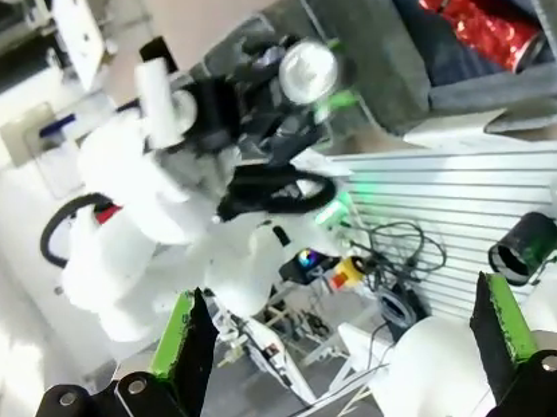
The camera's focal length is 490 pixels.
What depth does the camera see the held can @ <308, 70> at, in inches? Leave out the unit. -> 16.5
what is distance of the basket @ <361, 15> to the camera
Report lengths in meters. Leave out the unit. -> 0.560
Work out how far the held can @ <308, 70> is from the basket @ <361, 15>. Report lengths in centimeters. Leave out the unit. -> 19.5
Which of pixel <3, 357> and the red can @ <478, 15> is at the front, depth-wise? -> red can @ <478, 15>
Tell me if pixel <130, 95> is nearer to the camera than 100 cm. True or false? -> False.
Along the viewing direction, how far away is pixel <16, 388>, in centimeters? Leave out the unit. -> 327.7
